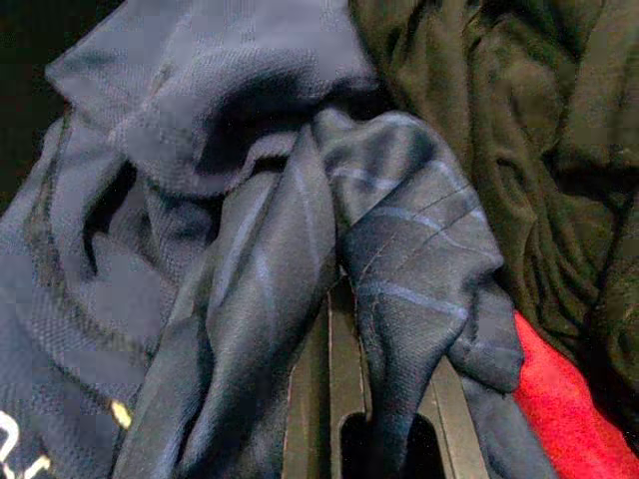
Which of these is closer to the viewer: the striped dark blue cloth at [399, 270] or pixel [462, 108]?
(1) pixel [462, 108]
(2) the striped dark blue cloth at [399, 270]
(2) the striped dark blue cloth at [399, 270]
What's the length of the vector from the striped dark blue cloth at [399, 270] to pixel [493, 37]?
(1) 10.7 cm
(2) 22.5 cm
(1) 10.7 cm
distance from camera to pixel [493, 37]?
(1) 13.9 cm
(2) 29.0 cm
(1) 13.9 cm
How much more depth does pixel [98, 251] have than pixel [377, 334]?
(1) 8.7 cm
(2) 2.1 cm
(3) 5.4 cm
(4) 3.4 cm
(4) 3.4 cm
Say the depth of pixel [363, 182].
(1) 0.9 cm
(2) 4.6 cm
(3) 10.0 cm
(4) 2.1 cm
(3) 10.0 cm
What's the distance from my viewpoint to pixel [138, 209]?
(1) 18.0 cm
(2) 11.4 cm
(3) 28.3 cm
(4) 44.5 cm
(2) 11.4 cm
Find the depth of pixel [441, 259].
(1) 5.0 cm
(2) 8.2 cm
(2) 8.2 cm
